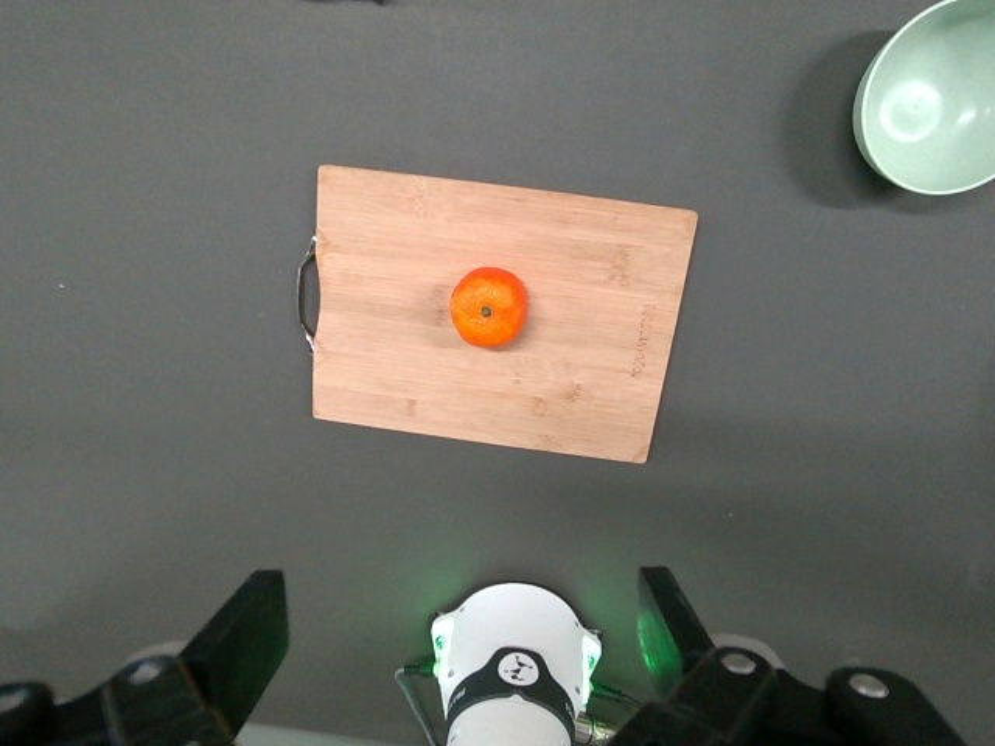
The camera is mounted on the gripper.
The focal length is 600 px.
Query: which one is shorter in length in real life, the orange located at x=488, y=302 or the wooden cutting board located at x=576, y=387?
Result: the orange
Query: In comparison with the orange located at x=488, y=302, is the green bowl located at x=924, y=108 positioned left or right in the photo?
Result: right
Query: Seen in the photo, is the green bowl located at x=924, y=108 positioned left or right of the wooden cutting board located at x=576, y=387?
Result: right
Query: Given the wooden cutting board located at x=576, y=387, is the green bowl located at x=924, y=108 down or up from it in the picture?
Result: up
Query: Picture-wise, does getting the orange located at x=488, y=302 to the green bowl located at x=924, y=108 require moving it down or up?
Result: up
